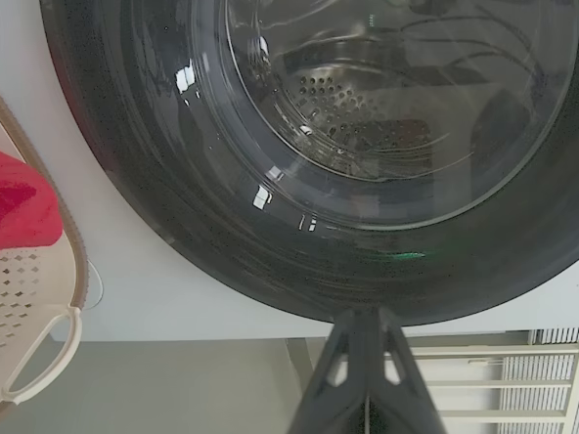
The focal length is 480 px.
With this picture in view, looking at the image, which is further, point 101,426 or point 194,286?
point 101,426

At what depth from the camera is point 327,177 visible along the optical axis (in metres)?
0.526

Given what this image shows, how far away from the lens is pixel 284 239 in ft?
1.724

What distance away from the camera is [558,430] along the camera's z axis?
66.09 inches

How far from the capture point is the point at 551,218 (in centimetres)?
42.5

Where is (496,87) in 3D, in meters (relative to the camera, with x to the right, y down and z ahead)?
(0.199, -0.126, 0.446)

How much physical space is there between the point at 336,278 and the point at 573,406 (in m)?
1.617

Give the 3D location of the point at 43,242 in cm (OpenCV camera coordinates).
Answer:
(-23.1, 2.6, 48.7)

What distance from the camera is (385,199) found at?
0.519m

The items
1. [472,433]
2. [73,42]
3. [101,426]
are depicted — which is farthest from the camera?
[472,433]

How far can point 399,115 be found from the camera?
0.487 meters

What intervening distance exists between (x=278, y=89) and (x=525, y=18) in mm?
237

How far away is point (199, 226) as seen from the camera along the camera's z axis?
490mm

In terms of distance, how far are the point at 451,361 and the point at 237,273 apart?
1484mm

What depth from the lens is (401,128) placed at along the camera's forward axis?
49.2cm

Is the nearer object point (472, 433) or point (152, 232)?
point (152, 232)

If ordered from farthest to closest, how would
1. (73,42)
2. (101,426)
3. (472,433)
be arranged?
(472,433) > (101,426) > (73,42)

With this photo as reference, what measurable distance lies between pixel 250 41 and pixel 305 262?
0.225m

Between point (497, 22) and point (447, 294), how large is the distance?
27.0 centimetres

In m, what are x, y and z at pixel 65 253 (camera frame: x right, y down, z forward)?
(-0.244, 0.042, 0.560)

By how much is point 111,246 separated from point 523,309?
1.580 feet

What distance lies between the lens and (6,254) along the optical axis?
1.845 ft
